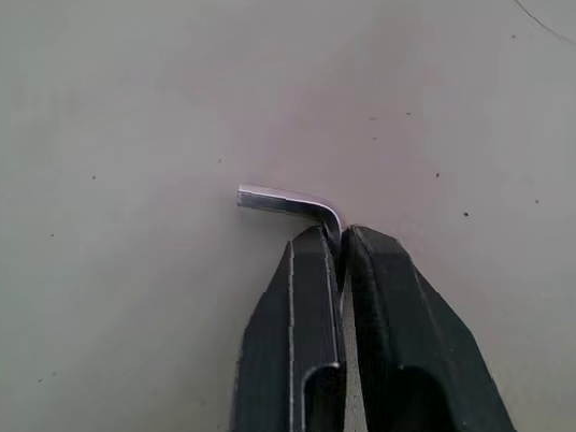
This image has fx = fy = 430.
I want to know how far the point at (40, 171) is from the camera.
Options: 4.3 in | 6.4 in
4.3 in

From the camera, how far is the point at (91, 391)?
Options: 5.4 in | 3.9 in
3.9 in

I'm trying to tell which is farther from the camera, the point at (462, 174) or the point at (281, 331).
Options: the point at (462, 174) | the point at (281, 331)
the point at (462, 174)

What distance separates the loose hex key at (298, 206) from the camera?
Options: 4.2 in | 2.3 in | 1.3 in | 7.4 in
4.2 in

